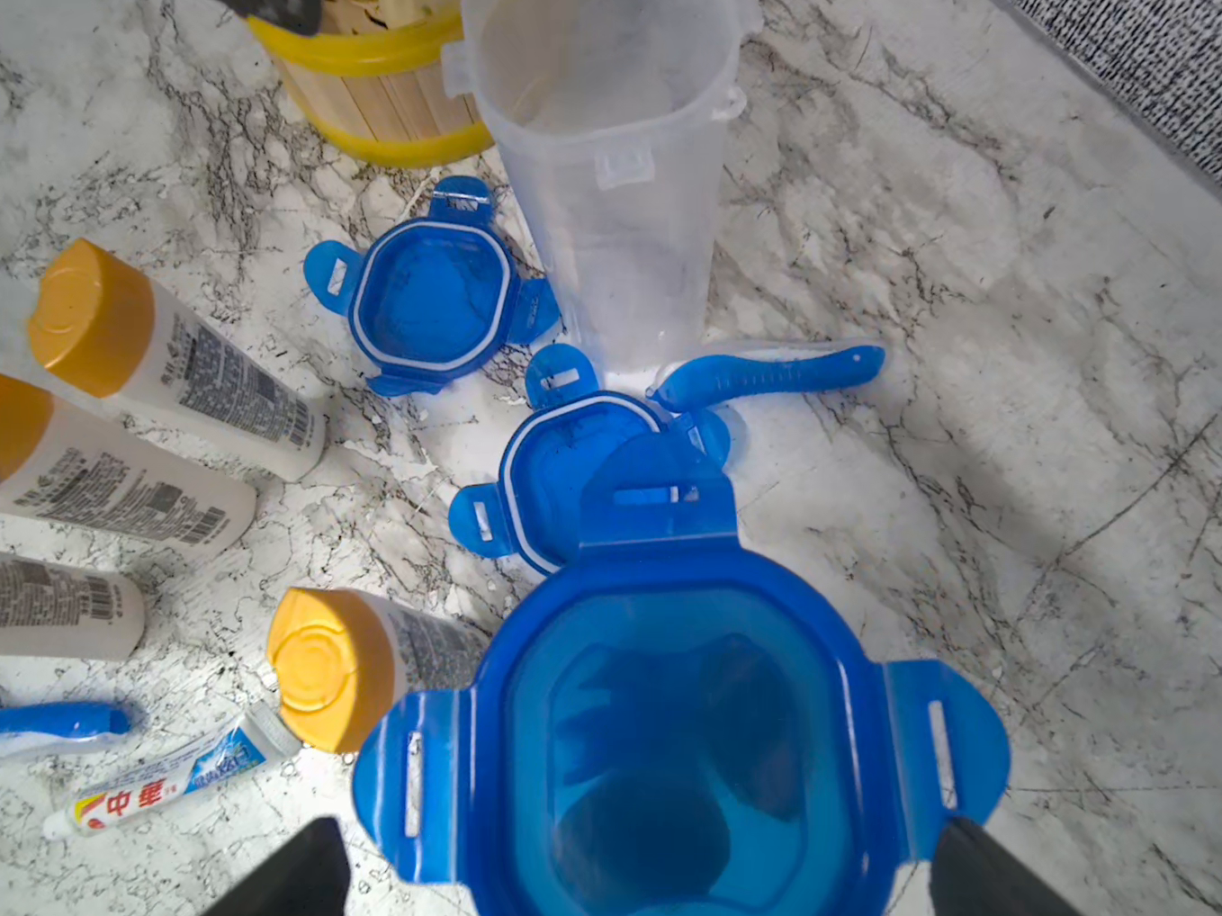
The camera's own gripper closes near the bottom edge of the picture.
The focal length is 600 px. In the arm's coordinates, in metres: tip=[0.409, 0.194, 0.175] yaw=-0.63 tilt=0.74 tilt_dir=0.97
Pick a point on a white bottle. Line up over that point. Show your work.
White bottle: pixel (121, 341)
Spot straight below the gripper: (648, 845)
Error right in the picture ≈ -0.168 m
Error up in the picture ≈ 0.122 m
Picture right, in the arm's axes = (cos(yaw), sin(yaw)) = (cos(-0.63), sin(-0.63)) = (0.808, -0.589)
Picture up, in the arm's axes = (-sin(yaw), cos(yaw)) = (0.589, 0.808)
Move = error right × picture right + error up × picture up = -0.168 × (0.808, -0.589) + 0.122 × (0.589, 0.808) = (-0.064, 0.198) m
Target = tip + move = (0.409, 0.194) + (-0.064, 0.198) = (0.345, 0.392) m
Length of the move = √((-0.064)² + 0.198²) = 0.208 m
Already lined up (within 0.02 m)? 0.208 ≥ 0.02, so no
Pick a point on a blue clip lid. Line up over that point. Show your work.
Blue clip lid: pixel (517, 514)
Spot straight below the gripper: (648, 845)
Error right in the picture ≈ -0.064 m
Error up in the picture ≈ 0.097 m
Picture right, in the arm's axes = (cos(yaw), sin(yaw)) = (cos(-0.63), sin(-0.63)) = (0.808, -0.589)
Picture up, in the arm's axes = (-sin(yaw), cos(yaw)) = (0.589, 0.808)
Move = error right × picture right + error up × picture up = -0.064 × (0.808, -0.589) + 0.097 × (0.589, 0.808) = (0.005, 0.116) m
Target = tip + move = (0.409, 0.194) + (0.005, 0.116) = (0.414, 0.310) m
Length of the move = √(0.005² + 0.116²) = 0.116 m
Already lined up (within 0.02 m)? 0.116 ≥ 0.02, so no
